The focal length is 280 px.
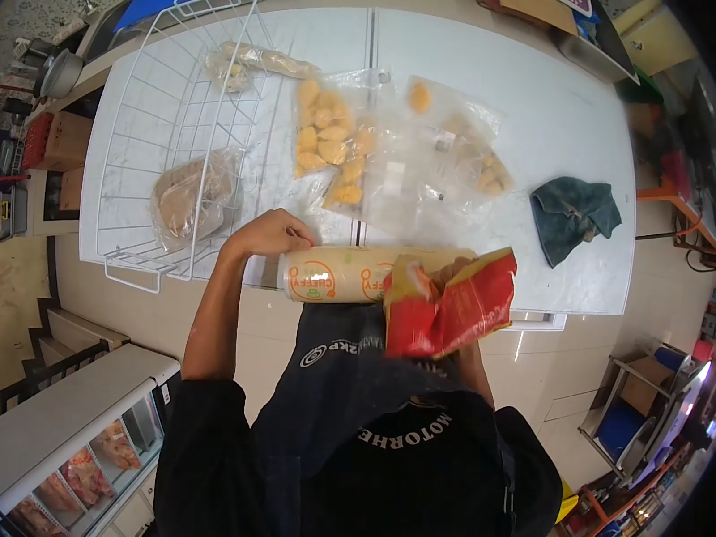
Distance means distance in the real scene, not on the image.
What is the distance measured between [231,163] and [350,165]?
224mm

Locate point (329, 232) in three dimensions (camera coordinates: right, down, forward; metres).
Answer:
(-0.052, -0.065, 0.501)

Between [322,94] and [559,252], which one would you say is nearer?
[322,94]

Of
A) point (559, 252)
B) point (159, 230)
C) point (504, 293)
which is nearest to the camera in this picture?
point (504, 293)

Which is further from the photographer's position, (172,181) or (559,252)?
(559,252)

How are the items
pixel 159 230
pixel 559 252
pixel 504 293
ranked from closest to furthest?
pixel 504 293
pixel 159 230
pixel 559 252

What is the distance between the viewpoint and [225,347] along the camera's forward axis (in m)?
0.342

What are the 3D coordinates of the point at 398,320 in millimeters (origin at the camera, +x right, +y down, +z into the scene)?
(42, 54, 283)

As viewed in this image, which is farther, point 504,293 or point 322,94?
point 322,94

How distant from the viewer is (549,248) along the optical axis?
48.8 cm

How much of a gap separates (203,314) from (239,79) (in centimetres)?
44.0

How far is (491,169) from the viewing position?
1.496 feet

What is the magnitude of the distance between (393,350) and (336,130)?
0.373 m

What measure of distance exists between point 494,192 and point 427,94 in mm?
224

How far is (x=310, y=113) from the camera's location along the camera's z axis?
43.2cm

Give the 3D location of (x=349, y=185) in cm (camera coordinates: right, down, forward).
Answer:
(-1.3, -14.3, 46.6)

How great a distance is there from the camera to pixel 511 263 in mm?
294

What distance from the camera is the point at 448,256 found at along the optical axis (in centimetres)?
43.8

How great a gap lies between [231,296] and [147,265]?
0.493 feet

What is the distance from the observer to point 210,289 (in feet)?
1.112

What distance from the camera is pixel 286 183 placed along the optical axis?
48.6cm

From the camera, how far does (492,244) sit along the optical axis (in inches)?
19.79

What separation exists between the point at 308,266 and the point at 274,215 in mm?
94
